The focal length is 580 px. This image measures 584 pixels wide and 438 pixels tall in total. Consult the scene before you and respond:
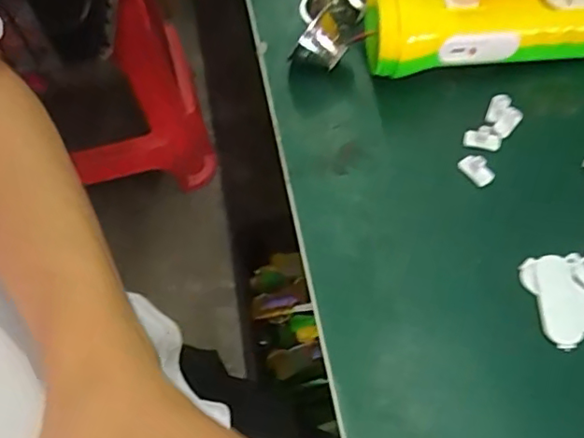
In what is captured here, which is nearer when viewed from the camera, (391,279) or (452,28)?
(391,279)

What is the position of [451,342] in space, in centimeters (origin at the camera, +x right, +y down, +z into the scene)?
(8.0, 6.2, 27.7)

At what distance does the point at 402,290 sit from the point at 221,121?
1.258m

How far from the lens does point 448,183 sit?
0.328m

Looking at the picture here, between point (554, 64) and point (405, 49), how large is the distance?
101 mm

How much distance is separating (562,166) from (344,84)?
14.4cm

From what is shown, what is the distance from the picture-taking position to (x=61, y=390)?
8.48 inches

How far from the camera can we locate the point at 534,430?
25.1cm

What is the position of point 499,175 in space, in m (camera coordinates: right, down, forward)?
(0.120, -0.024, 0.326)

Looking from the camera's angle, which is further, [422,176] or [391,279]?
[422,176]

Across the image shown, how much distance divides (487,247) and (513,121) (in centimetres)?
8.7

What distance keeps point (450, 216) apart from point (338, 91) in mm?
114

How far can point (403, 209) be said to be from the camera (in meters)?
0.321

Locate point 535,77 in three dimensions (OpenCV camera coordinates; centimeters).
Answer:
(15.5, -8.8, 36.2)

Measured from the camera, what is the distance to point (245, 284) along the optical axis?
3.770 feet

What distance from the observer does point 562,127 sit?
336 mm

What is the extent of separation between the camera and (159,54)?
115.9 centimetres

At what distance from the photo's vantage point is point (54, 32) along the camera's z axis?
765 mm

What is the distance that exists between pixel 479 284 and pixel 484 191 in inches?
2.32

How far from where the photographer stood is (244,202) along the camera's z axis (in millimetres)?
1302
